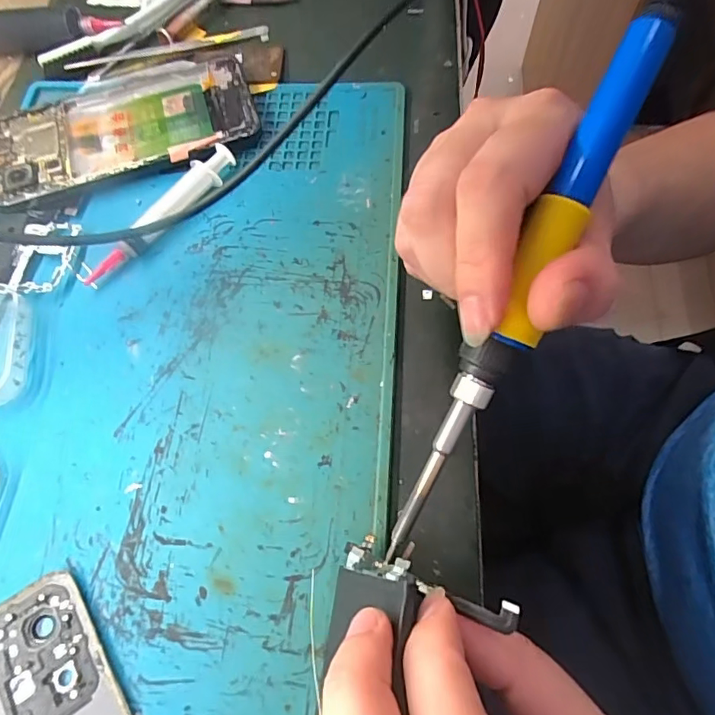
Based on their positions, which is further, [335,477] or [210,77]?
[210,77]

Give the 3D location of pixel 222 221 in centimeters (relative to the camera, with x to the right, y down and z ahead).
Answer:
(-7.5, -7.6, 27.5)

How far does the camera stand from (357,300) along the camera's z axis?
0.826ft

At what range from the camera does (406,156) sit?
0.285 m

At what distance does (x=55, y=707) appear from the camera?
7.41 inches

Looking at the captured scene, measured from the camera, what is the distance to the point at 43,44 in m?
0.337

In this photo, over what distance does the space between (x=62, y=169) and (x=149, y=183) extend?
4.8 cm

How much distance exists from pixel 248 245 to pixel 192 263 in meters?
0.032

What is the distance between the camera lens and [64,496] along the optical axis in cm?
22.3

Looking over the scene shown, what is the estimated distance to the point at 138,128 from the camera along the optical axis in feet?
0.969

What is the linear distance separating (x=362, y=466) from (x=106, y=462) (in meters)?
0.118

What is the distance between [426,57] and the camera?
12.40 inches

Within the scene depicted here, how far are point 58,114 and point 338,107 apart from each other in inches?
6.80

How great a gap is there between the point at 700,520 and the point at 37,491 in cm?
37.7

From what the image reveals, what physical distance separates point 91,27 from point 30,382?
0.829 ft

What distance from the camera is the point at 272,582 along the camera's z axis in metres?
0.206

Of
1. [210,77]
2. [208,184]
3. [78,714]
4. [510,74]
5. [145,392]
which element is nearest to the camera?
[78,714]

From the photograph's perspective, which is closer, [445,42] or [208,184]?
[208,184]

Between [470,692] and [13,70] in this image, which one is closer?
[470,692]

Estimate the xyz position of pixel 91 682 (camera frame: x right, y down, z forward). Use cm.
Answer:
(-10.2, 12.5, 19.2)

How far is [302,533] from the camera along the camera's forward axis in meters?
0.213

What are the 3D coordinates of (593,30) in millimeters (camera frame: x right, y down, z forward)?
(426, -592, 901)

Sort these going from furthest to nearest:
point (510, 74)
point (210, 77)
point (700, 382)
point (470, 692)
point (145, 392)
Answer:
point (510, 74) → point (700, 382) → point (210, 77) → point (145, 392) → point (470, 692)
